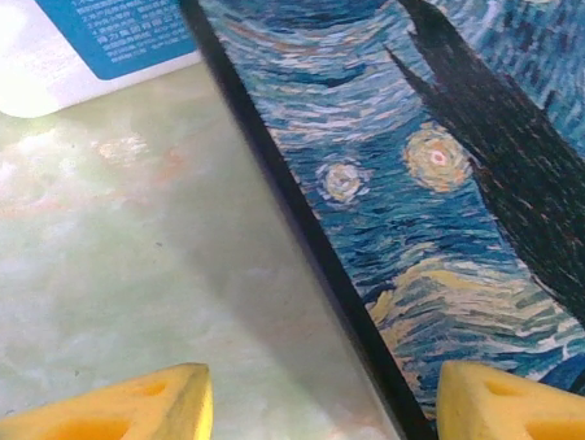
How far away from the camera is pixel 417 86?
0.113m

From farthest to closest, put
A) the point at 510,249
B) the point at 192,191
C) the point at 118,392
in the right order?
1. the point at 192,191
2. the point at 510,249
3. the point at 118,392

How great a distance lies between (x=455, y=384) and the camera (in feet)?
0.271

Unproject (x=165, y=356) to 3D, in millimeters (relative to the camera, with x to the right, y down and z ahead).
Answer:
(-45, 48, 183)

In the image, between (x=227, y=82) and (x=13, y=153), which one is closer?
(x=227, y=82)

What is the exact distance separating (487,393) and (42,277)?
17.2cm

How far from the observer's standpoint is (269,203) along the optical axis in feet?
0.648

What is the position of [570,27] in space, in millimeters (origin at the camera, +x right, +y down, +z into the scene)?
(65, -45, 114)

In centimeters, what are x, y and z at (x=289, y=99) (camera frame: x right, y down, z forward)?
(-0.1, -2.7, 11.4)

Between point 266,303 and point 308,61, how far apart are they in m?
0.097

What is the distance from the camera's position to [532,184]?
10.3cm

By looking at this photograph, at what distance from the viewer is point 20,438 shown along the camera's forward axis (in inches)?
2.63

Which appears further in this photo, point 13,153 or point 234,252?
point 13,153

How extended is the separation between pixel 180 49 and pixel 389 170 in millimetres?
115

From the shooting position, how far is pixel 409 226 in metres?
0.103

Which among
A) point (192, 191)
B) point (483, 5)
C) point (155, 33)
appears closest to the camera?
point (483, 5)

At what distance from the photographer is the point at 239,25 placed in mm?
123

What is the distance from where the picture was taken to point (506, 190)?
0.103 meters

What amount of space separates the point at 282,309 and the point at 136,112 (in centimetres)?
10.3

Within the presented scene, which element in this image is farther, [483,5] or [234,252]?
[234,252]

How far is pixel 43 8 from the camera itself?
152mm

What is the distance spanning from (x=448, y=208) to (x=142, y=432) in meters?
0.069

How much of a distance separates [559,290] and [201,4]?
0.105 meters
